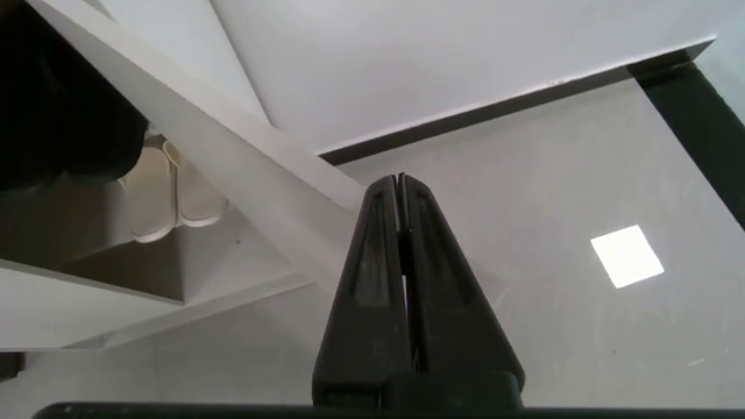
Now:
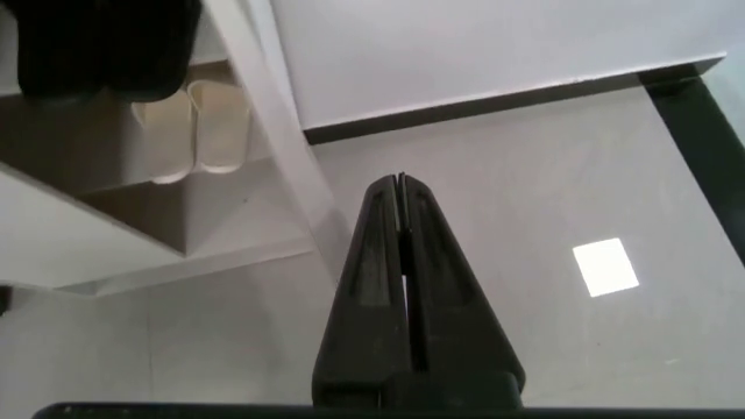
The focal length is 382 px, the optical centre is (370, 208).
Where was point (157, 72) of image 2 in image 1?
[112, 152]
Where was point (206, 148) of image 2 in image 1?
[186, 203]
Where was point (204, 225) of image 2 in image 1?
[200, 271]
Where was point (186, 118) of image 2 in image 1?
[166, 175]
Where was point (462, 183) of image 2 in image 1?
[457, 198]
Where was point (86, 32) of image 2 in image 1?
[42, 119]
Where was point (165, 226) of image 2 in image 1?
[163, 275]
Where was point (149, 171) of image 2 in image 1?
[133, 231]
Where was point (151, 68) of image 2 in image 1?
[106, 148]
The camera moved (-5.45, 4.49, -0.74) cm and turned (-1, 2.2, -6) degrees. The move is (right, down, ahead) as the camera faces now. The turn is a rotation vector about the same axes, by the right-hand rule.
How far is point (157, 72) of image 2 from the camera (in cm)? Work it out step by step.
Same point in image 1: (112, 152)
Lens distortion: small
Without the rotation = (112, 152) rotated by (1, -2.2, 6) degrees = (97, 115)
Disparity in x = 97 - 157 = -60 px
Pixels from centre = 97 - 370 = -273 px
Depth = (focal length * move right - pixels from centre * move ahead) / disparity = (382 * (-5.45) - (-273) * (-0.74)) / (-60) = (-2081.9 - 202.02) / (-60) = -2283.92 / (-60) = 38.1 cm
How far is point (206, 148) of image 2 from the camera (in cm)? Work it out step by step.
Same point in image 1: (186, 203)
Lens distortion: small
Without the rotation = (186, 203) rotated by (1, -2.2, 6) degrees = (169, 176)
Disparity in x = 169 - 206 = -37 px
Pixels from centre = 169 - 370 = -201 px
Depth = (focal length * move right - pixels from centre * move ahead) / disparity = (382 * (-5.45) - (-201) * (-0.74)) / (-37) = (-2081.9 - 148.74) / (-37) = -2230.64 / (-37) = 60.3 cm
